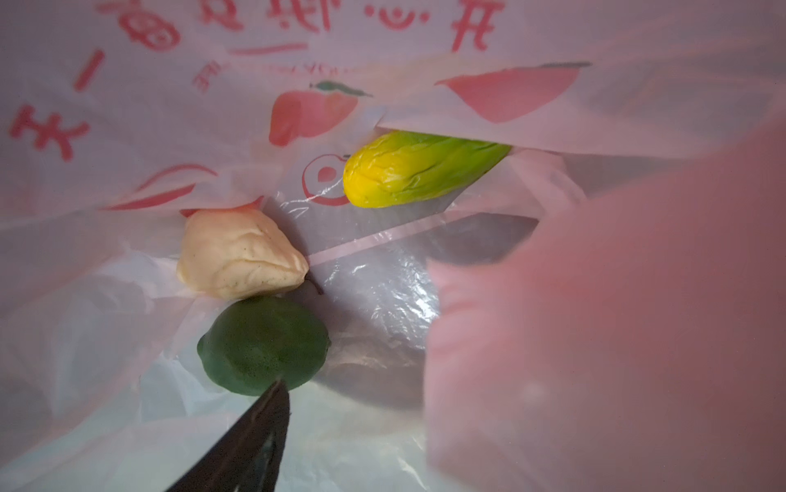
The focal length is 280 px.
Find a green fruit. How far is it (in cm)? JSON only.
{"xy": [266, 340], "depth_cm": 18.2}
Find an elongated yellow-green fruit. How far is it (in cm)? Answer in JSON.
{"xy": [407, 168], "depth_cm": 18.4}
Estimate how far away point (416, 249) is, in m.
0.22
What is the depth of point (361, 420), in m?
0.22
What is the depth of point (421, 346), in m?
0.22
